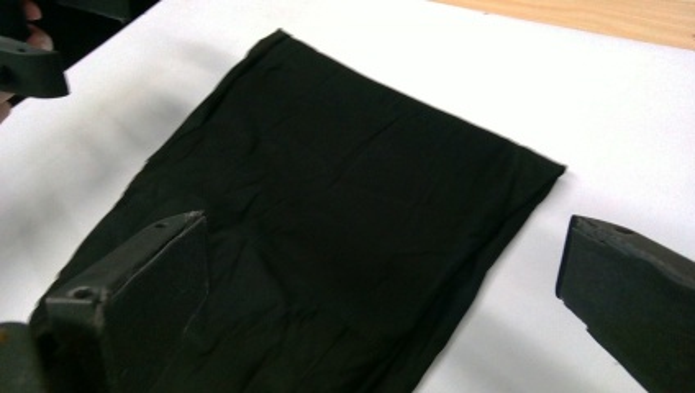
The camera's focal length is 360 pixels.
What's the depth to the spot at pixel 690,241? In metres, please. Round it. 0.15
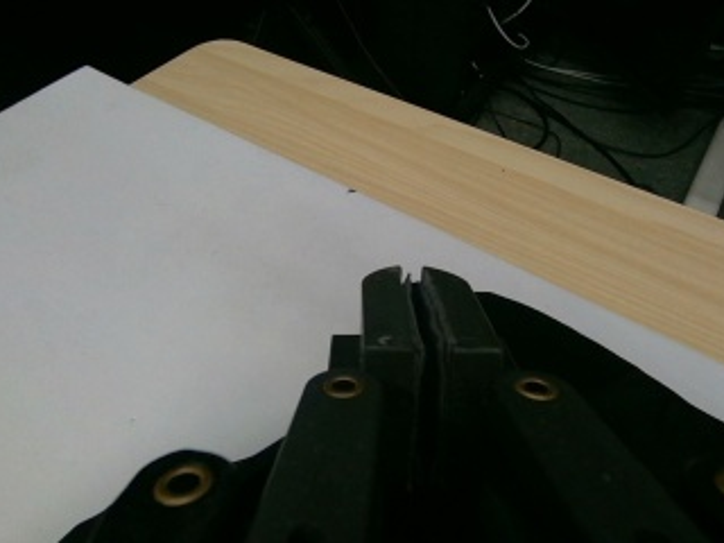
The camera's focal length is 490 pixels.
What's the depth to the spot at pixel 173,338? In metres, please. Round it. 0.18
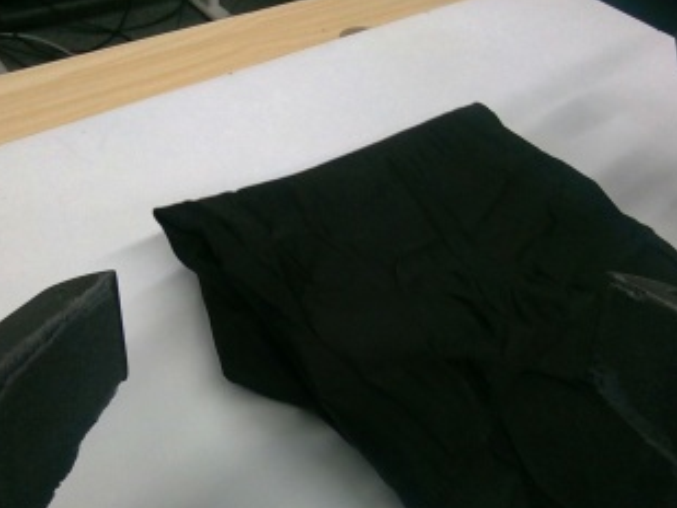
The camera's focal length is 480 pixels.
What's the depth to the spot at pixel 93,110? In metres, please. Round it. 0.30
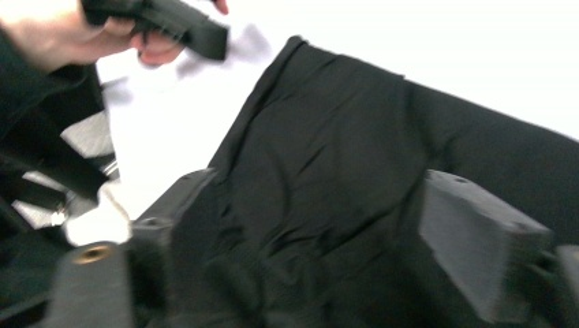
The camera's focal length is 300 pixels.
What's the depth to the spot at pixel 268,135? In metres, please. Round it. 0.21
